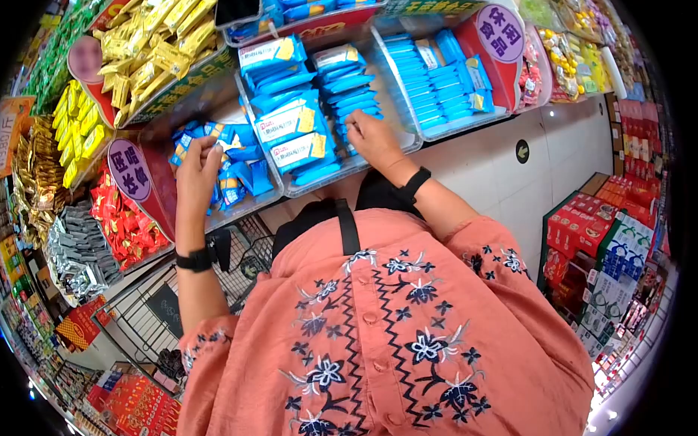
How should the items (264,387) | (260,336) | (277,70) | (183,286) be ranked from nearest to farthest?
(264,387), (260,336), (183,286), (277,70)

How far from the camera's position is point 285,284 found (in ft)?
0.823

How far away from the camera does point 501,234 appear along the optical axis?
0.934 feet

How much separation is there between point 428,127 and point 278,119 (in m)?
0.358

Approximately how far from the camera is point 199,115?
1.517 ft

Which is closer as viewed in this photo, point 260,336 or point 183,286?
point 260,336

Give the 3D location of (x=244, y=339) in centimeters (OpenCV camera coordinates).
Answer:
(-10.0, 12.0, 18.6)

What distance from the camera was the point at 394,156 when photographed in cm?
38.7

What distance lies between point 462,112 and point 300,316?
602mm

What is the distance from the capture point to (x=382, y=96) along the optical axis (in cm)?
53.3

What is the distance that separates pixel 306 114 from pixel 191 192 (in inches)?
8.83

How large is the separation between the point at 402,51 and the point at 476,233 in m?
0.456

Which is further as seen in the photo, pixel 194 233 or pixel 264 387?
pixel 194 233

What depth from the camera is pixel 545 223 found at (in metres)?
1.634

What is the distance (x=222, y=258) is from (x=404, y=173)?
339mm

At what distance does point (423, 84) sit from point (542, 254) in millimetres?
2298

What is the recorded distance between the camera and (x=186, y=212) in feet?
0.899

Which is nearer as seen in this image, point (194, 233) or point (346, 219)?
point (194, 233)

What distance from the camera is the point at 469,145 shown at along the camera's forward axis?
4.302ft

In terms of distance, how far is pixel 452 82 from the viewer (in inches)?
19.26

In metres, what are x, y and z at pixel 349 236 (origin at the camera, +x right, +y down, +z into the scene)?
(0.000, 0.027, 0.344)

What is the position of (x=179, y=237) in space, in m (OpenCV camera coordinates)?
(-0.250, 0.030, 0.274)

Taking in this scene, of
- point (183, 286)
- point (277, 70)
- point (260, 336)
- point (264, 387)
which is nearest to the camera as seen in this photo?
point (264, 387)
